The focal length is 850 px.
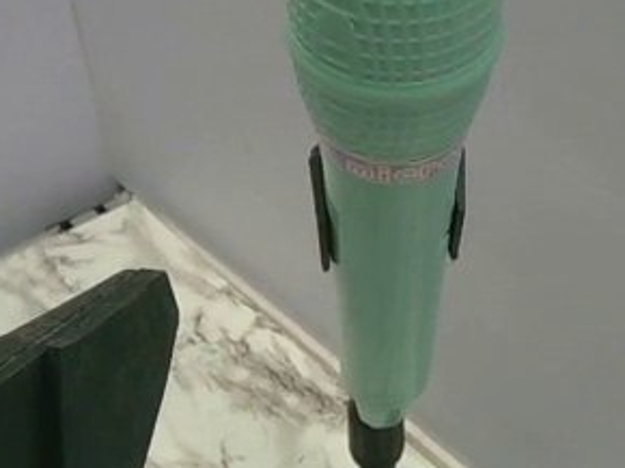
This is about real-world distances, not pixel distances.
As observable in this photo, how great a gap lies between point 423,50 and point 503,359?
12.05 inches

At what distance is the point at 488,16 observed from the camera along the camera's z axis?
0.155 meters

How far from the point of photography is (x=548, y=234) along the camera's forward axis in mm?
362

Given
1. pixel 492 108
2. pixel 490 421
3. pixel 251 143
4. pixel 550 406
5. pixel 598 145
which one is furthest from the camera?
pixel 251 143

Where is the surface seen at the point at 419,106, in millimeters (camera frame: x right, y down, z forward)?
(21, -25, 164)

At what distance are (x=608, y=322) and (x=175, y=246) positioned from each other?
398 mm

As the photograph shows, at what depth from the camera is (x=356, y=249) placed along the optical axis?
22.1cm

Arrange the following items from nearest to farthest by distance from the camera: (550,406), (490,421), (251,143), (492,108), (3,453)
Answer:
(3,453)
(492,108)
(550,406)
(490,421)
(251,143)

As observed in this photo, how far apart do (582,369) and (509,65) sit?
148 mm

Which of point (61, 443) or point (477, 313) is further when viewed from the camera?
point (477, 313)

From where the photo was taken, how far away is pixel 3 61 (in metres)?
0.661

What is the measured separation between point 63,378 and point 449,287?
343mm

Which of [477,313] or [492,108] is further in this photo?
[477,313]

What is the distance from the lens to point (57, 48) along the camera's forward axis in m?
0.682

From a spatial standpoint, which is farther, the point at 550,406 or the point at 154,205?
the point at 154,205

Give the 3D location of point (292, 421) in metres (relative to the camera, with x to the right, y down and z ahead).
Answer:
(-0.011, 0.115, 0.541)

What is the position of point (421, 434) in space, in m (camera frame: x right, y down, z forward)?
(0.068, 0.123, 0.525)

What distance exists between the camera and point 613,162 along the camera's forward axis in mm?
313

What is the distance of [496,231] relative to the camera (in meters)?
0.389

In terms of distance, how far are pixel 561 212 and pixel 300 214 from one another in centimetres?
21.7

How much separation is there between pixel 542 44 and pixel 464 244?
127mm

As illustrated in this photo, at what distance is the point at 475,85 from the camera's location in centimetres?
16.6

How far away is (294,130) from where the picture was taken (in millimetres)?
496
